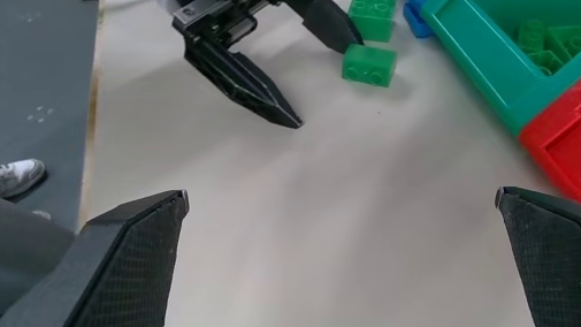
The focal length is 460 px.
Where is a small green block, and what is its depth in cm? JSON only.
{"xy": [368, 65], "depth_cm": 28.7}
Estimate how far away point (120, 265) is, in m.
0.068
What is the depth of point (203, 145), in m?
0.271
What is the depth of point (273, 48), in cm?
33.6
